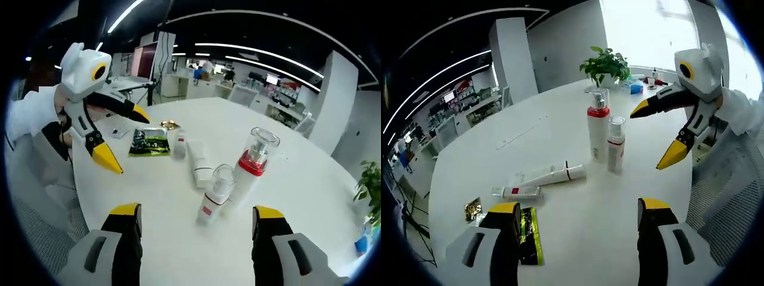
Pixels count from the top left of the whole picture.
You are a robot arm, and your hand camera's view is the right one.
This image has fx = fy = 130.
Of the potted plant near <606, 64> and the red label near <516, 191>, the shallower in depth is the red label.
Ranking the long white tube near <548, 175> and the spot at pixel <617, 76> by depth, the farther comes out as the spot at pixel <617, 76>.
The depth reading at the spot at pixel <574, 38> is 82.9 in.
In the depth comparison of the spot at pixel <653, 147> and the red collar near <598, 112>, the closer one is the red collar near <598, 112>.
